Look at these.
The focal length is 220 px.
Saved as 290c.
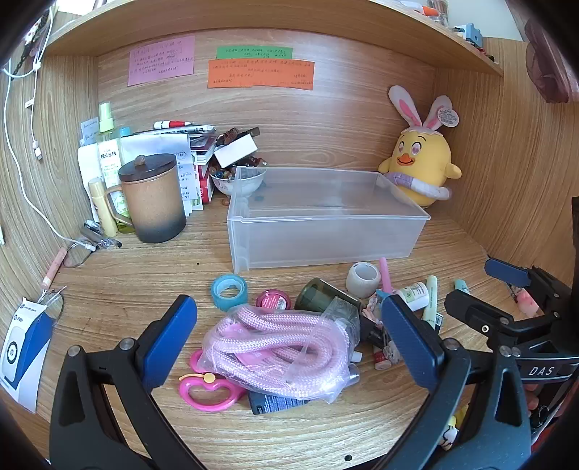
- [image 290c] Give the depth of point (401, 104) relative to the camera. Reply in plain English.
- Roughly 393 mm from the viewpoint.
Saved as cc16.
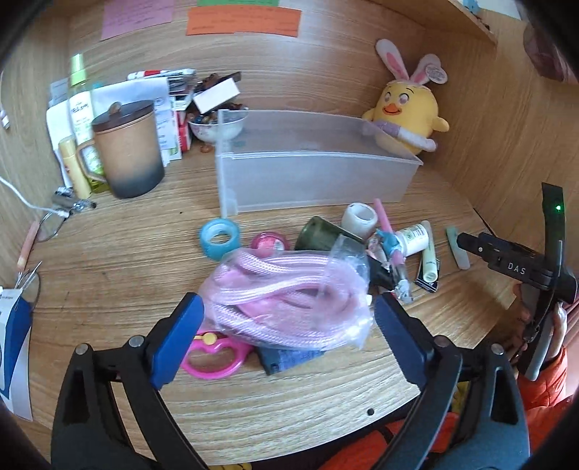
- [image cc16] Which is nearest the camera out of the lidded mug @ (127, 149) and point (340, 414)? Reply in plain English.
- Point (340, 414), by the look of it.
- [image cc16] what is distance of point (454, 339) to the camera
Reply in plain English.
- Estimated at 158 mm.
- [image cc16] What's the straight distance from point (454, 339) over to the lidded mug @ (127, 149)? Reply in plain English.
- Somewhere around 409 mm.
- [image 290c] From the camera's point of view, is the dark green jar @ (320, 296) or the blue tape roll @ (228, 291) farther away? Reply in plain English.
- The blue tape roll lies farther out.
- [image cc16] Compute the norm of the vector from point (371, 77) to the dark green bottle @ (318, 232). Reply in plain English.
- About 454 mm.
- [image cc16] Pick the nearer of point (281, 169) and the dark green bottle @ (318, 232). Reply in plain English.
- The dark green bottle @ (318, 232) is in front.
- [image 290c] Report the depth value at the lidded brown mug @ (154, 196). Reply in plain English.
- 251 mm.
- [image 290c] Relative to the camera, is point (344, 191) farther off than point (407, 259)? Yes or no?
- yes
